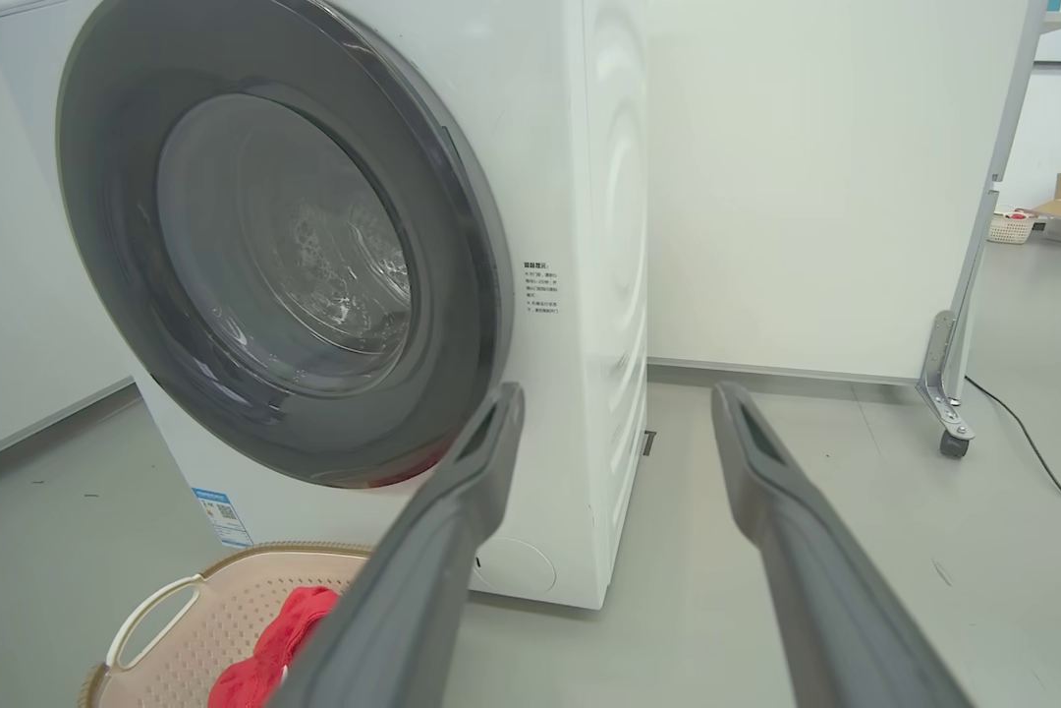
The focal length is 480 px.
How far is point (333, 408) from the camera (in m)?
0.48
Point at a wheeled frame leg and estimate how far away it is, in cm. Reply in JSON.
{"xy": [955, 441], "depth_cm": 86.4}
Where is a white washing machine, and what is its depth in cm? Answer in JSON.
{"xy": [400, 203], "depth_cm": 36.6}
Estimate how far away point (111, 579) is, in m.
0.70
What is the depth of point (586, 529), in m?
0.53
